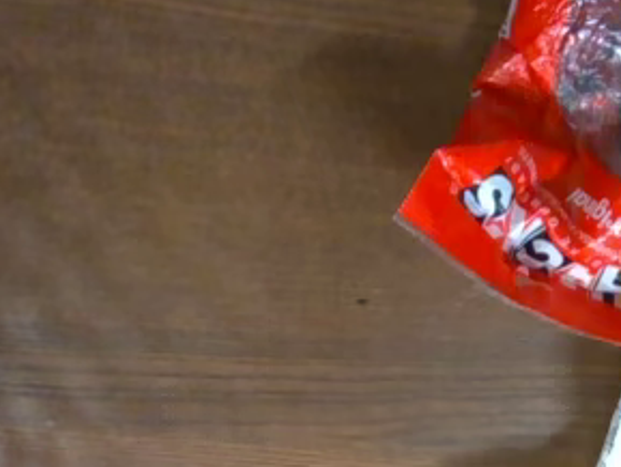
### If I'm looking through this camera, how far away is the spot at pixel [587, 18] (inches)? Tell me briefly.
Maybe 9.2 inches.

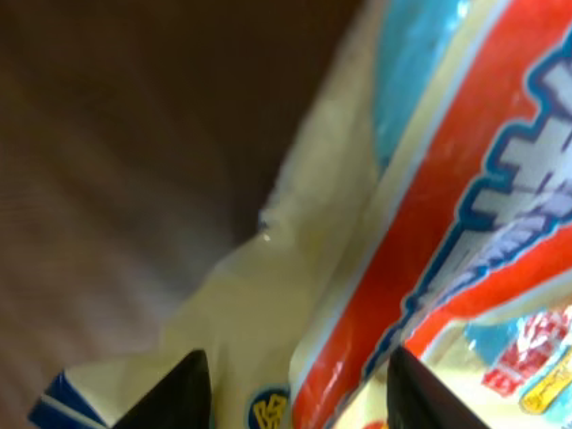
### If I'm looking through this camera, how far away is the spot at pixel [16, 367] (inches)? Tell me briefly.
Maybe 7.7 inches.

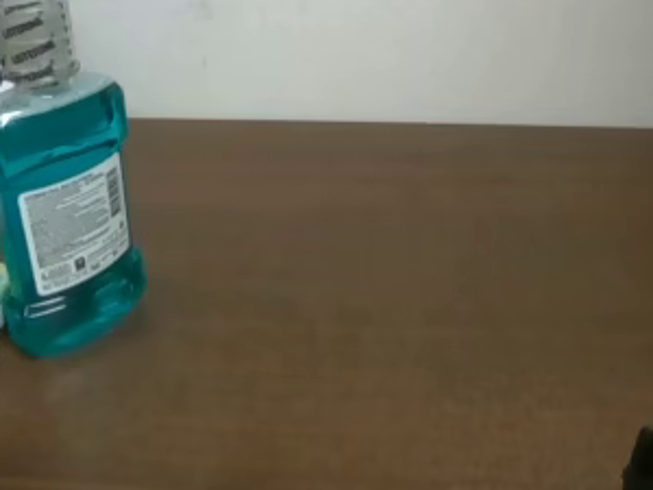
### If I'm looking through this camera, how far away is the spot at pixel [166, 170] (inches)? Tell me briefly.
Maybe 21.2 inches.

